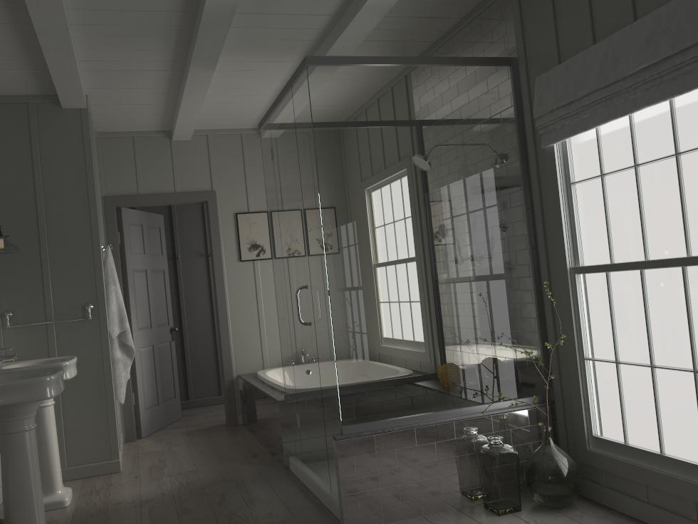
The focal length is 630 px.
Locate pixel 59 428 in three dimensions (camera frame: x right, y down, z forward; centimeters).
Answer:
(-206, 118, 433)

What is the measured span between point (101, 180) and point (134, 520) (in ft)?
10.4

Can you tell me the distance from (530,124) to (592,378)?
136 cm

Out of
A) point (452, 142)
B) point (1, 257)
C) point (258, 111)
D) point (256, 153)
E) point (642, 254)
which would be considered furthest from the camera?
point (256, 153)

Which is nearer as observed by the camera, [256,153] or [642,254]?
[642,254]

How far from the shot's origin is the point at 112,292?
4603 mm

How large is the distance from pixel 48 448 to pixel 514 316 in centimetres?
291

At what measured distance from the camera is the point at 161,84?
453 cm

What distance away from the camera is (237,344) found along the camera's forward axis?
583cm

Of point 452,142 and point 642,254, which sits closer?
point 642,254

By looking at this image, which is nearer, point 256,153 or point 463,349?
point 463,349

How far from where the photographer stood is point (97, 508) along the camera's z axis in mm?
3670

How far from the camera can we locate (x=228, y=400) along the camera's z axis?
5.74m

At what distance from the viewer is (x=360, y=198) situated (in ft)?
10.6

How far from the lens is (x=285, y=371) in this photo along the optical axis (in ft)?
13.8

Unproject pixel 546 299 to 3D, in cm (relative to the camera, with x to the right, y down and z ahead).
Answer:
(105, 20, 346)

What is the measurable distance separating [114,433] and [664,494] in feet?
11.5

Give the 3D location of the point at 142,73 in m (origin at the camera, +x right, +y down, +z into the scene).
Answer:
(-1.41, -1.30, 4.26)

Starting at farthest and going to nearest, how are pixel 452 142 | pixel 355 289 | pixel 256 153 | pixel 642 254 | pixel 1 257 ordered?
pixel 256 153
pixel 1 257
pixel 452 142
pixel 355 289
pixel 642 254

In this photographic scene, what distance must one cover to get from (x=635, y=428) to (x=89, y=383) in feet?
11.5

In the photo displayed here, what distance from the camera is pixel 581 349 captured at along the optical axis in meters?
3.25

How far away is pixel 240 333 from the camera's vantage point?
5843 millimetres

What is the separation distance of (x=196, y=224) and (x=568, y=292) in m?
4.77
